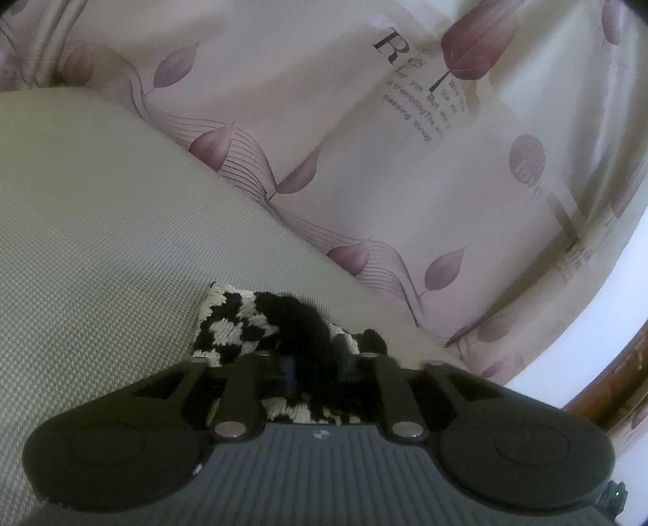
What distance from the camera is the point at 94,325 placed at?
0.130 meters

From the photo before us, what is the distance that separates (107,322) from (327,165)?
309 millimetres

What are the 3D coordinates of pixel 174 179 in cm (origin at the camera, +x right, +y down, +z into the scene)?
(-16.6, -9.8, 30.4)

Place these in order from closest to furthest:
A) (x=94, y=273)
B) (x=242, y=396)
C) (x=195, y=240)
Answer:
(x=242, y=396), (x=94, y=273), (x=195, y=240)

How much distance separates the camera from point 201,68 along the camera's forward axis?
0.321 metres

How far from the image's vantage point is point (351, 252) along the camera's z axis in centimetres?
44.7

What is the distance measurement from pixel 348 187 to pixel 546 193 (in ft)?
1.114

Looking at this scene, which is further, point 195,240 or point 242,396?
point 195,240

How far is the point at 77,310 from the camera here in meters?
0.127

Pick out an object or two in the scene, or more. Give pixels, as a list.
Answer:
- small black-and-white knitted garment [243,324]

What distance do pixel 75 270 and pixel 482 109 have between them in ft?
1.491

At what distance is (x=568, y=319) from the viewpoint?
1.629ft

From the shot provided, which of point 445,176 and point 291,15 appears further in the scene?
point 445,176

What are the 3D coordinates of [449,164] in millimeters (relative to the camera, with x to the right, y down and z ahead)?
(173, -139, 372)

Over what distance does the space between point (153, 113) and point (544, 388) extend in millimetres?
1084

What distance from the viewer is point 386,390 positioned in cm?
7.7

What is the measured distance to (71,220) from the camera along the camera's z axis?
16.0cm

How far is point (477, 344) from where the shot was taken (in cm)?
51.6
